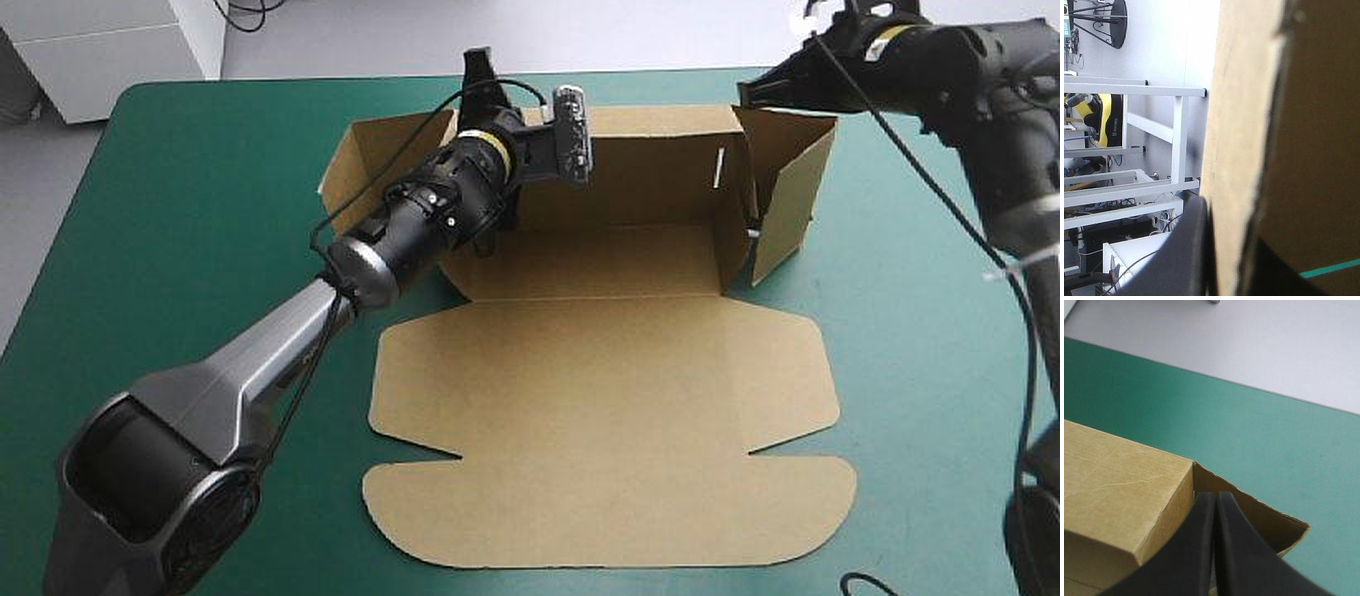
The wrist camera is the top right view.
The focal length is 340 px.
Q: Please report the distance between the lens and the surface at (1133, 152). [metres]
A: 3.0 metres
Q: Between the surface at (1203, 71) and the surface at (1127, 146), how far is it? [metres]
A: 1.2 metres
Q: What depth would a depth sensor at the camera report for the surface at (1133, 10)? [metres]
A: 3.1 metres
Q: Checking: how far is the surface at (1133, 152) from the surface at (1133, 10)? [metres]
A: 1.3 metres
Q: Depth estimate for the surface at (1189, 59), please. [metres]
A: 2.3 metres
